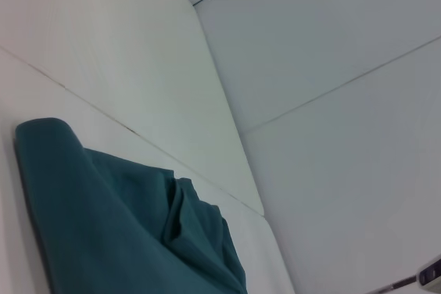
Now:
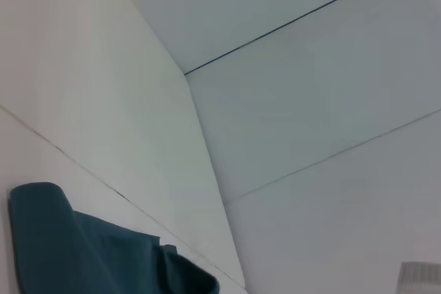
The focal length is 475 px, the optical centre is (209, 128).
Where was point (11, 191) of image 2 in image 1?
[16, 128]
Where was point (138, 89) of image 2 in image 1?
[144, 22]
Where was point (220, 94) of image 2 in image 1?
[231, 24]
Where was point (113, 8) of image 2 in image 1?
out of view
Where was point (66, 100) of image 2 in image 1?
[67, 35]
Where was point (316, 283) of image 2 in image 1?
[334, 208]
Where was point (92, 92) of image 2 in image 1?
[95, 26]
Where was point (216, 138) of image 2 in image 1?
[229, 70]
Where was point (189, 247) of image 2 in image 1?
[206, 180]
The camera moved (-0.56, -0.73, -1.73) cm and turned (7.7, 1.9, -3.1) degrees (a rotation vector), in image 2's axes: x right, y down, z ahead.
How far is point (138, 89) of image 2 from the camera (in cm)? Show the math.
In image 1: (144, 22)
Lens distortion: small
Without the rotation = (144, 22) rotated by (-7.7, -1.9, 3.1) degrees = (133, 83)
Parallax in y = 83 − 89 = -6 px, too small to triangulate
Depth ≈ 79.7 cm
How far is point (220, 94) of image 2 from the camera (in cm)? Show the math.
In image 1: (231, 24)
Lens distortion: small
Without the rotation = (231, 24) rotated by (-7.7, -1.9, 3.1) degrees = (219, 90)
Parallax in y = 90 − 94 = -4 px, too small to triangulate
Depth ≈ 117.6 cm
